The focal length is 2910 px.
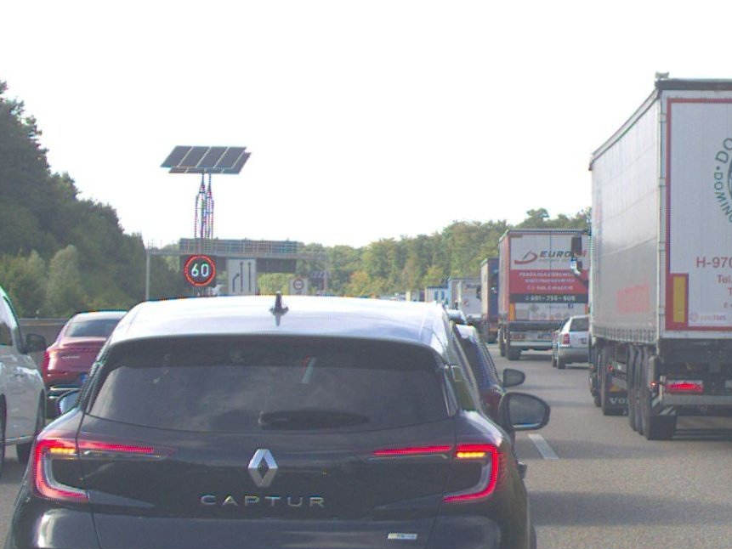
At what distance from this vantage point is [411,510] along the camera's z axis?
9023 millimetres

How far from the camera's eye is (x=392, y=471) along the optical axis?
9149 millimetres

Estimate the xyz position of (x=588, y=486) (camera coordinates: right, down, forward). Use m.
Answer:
(1.91, 1.81, 24.92)

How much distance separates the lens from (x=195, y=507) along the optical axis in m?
9.08

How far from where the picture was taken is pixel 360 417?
925 centimetres

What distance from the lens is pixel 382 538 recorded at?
29.8ft

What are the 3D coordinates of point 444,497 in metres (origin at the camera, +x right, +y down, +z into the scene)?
(0.24, 0.69, 9.03)

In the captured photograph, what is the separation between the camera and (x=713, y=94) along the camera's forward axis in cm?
3095

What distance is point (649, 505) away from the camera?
22734 mm

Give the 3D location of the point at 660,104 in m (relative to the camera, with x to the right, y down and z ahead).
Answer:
(3.15, -1.82, 31.20)

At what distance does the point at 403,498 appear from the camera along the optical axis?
9034 mm

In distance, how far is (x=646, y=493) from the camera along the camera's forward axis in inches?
954
